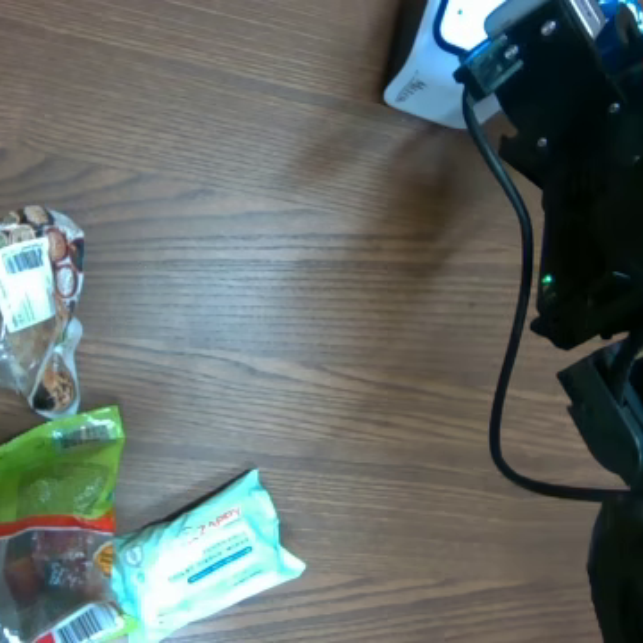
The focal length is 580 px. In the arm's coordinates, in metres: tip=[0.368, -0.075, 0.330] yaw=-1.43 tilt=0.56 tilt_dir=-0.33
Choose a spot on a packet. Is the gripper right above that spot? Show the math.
Packet: pixel (204, 561)
Spot straight below the gripper: (143, 384)
Offset right in the image ~ 0.043 m
Offset up in the image ~ -0.120 m
Image right, in the arm's axes = (cos(yaw), sin(yaw)) = (cos(-1.43), sin(-1.43)) = (0.140, -0.990)
Image up, in the arm's axes = (-sin(yaw), cos(yaw)) = (0.990, 0.140)
Move = offset right * image right + offset up * image up = 0.043 * (0.140, -0.990) + (-0.120) * (0.990, 0.140) = (-0.113, -0.059) m
Goal = tip + move = (0.368, -0.075) + (-0.113, -0.059) = (0.255, -0.134) m
Length of the move = sqrt((-0.113)**2 + (-0.059)**2) = 0.127 m
Lined up (within 0.02 m)? 0.127 >= 0.02, so no
